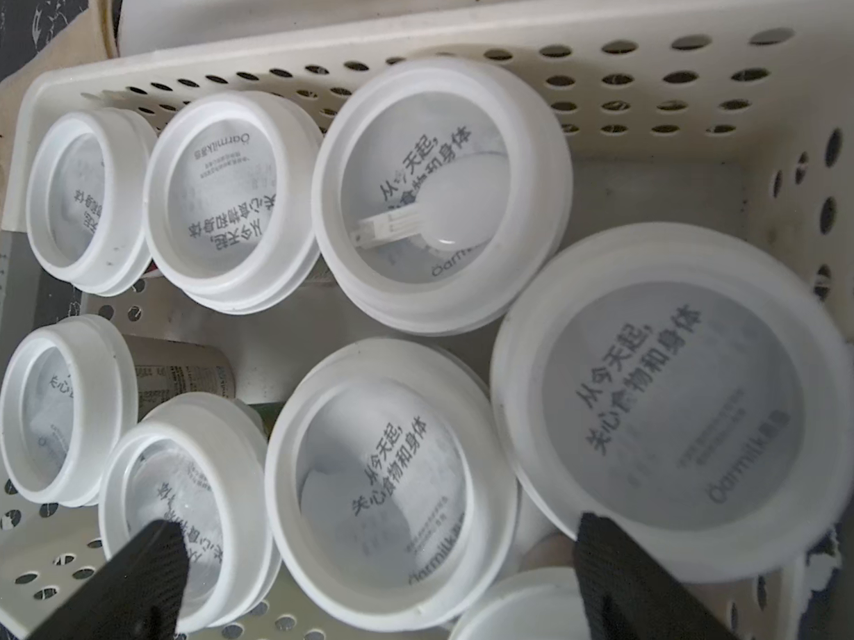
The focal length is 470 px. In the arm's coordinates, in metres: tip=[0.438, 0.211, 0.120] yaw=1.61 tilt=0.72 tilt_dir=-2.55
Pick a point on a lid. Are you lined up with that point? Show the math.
Lid: pixel (392, 474)
Spot straight below the gripper: (429, 502)
Offset right in the image ≈ -0.011 m
Offset up in the image ≈ 0.004 m
Image right, in the arm's axes = (cos(yaw), sin(yaw)) = (cos(1.61), sin(1.61)) = (-0.039, 0.999)
Image up, in the arm's axes = (-sin(yaw), cos(yaw)) = (-0.999, -0.039)
Move = offset right · image right + offset up · image up = -0.011 · (-0.039, 0.999) + 0.004 · (-0.999, -0.039) = (-0.004, -0.011) m
New position = tip + move = (0.438, 0.211) + (-0.004, -0.011) = (0.434, 0.200) m
Distance to move = √((-0.004)² + (-0.011)²) = 0.012 m
Lined up (within 0.02 m)? 0.012 < 0.02, so yes
